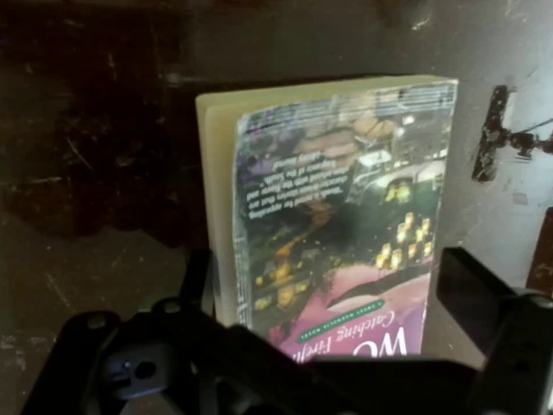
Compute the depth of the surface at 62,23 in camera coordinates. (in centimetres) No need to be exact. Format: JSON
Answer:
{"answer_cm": 13}
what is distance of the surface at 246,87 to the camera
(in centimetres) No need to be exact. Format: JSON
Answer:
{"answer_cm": 16}
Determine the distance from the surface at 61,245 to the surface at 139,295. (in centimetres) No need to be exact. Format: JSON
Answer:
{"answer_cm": 4}
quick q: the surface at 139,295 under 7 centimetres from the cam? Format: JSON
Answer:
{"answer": false}
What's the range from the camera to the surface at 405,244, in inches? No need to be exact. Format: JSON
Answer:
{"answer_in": 7}
